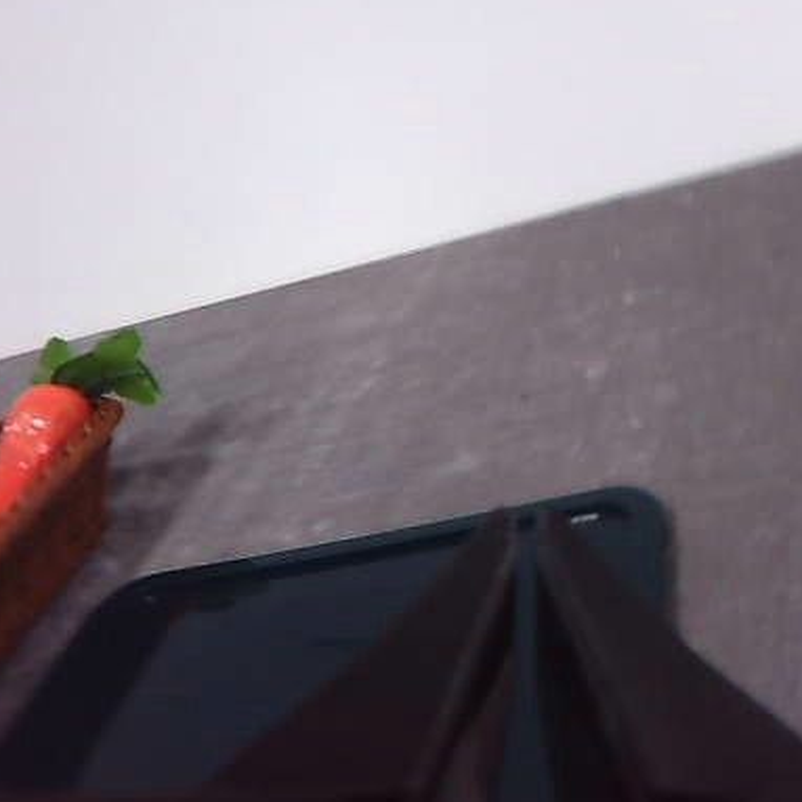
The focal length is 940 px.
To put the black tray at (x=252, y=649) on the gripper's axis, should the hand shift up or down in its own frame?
down

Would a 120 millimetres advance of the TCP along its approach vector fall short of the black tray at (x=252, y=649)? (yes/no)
yes

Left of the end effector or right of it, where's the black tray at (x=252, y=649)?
left

